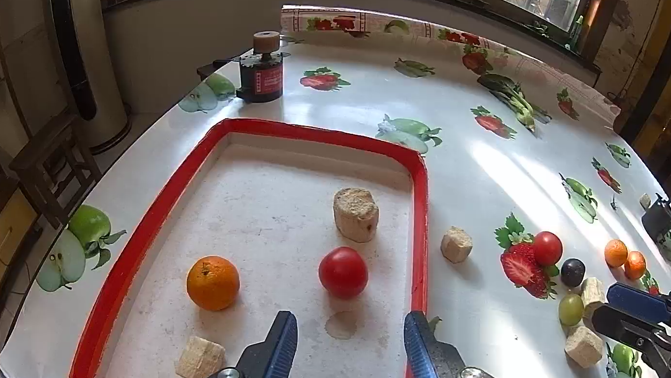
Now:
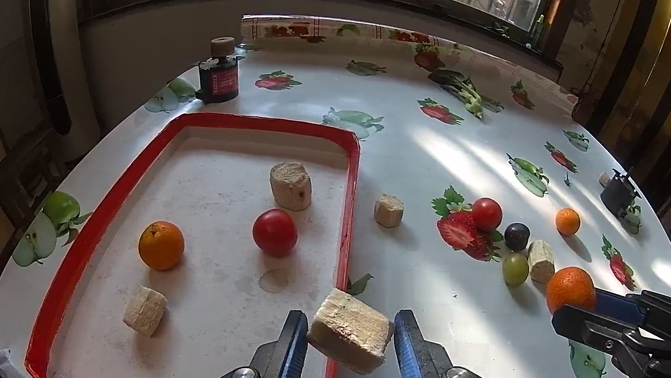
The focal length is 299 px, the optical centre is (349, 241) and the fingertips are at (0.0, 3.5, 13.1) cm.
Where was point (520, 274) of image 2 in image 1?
[575, 315]
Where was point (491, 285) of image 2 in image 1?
[547, 325]
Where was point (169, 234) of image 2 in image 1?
[224, 275]
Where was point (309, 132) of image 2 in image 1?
[369, 148]
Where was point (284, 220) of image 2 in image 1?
[355, 260]
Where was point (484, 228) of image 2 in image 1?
[544, 263]
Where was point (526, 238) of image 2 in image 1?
[582, 275]
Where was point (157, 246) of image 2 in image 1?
[210, 288]
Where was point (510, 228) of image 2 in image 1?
[568, 264]
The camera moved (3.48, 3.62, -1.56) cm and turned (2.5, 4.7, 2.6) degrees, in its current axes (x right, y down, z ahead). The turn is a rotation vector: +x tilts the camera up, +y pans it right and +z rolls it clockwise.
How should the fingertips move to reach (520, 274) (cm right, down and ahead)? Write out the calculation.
In image 1: (575, 315)
Lens distortion: too large to triangulate
Depth by eye ≈ 22.4 cm
Right of the camera ≈ 14.6 cm
Down from the camera ≈ 2.8 cm
From the fingertips = (right, down, depth) - fingertips = (14.6, 2.8, 22.4) - (0.0, 3.5, 13.1) = (14.6, -0.7, 9.3) cm
Would the fingertips close on that exact spot? no
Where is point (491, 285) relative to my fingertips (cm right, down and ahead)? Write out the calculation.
In image 1: (547, 325)
Lens distortion: too large to triangulate
Depth by eye ≈ 23.3 cm
Right of the camera ≈ 12.1 cm
Down from the camera ≈ 3.8 cm
From the fingertips = (right, down, depth) - fingertips = (12.1, 3.8, 23.3) - (0.0, 3.5, 13.1) = (12.1, 0.3, 10.2) cm
Would the fingertips close on that exact spot? no
